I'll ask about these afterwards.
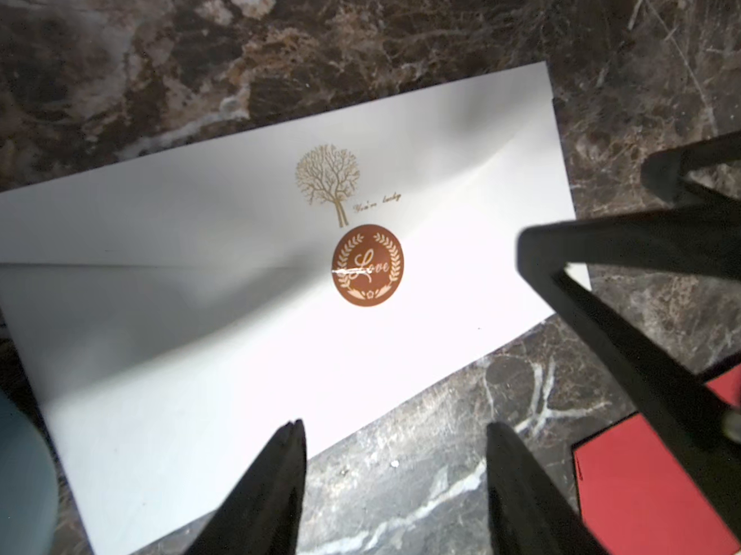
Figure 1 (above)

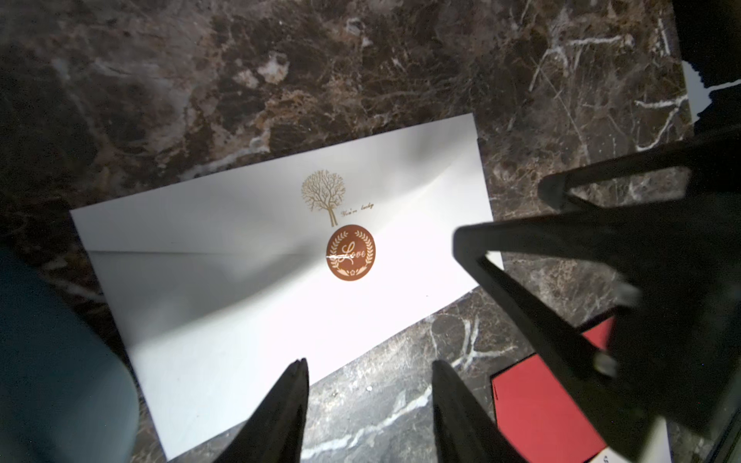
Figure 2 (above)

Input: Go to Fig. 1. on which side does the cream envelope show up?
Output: left
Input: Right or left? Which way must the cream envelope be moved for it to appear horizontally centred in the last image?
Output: right
